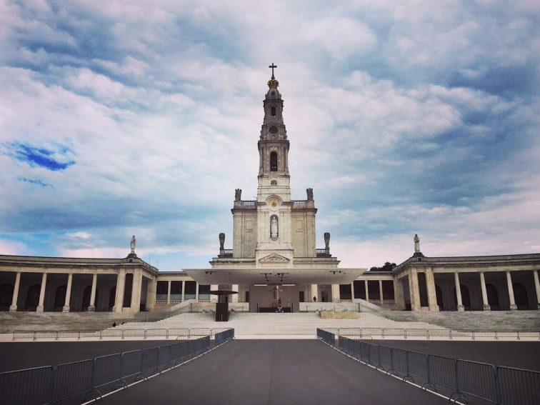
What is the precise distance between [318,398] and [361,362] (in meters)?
8.16

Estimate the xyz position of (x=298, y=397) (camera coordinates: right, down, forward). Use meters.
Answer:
(0.79, 5.49, 11.16)

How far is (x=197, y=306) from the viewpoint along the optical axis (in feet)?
194

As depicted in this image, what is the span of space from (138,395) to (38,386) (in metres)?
2.70

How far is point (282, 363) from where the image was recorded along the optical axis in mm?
18000

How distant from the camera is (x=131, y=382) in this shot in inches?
534

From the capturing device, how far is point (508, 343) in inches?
1139

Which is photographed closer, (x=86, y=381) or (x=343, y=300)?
(x=86, y=381)

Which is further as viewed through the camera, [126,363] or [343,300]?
[343,300]

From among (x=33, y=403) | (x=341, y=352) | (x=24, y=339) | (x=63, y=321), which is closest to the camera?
(x=33, y=403)

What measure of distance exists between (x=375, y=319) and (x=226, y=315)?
54.0 feet

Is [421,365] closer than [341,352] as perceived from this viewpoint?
Yes

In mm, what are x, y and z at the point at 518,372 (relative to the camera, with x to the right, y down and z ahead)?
(8988, 6156, 14352)

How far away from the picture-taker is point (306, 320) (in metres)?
43.1

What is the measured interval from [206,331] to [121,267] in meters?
26.2

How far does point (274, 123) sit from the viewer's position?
7331 centimetres

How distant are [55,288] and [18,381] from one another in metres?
62.1

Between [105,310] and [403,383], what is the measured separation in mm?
64854

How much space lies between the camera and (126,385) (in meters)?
12.7

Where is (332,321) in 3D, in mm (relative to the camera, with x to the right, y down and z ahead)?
(6677, 12744, 42344)

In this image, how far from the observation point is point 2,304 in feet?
208

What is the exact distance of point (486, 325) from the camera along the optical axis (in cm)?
4331

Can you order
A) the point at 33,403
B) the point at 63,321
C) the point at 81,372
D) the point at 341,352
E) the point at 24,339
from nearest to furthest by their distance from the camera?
the point at 33,403
the point at 81,372
the point at 341,352
the point at 24,339
the point at 63,321
